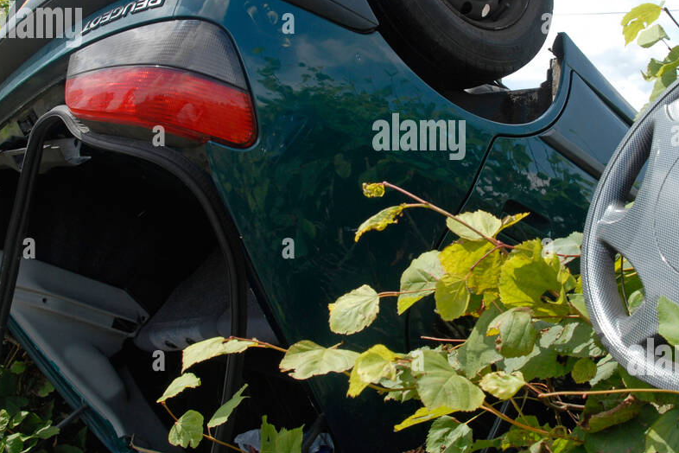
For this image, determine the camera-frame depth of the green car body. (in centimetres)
130
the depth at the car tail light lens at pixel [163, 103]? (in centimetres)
123
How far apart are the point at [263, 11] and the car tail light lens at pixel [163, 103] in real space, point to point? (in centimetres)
22
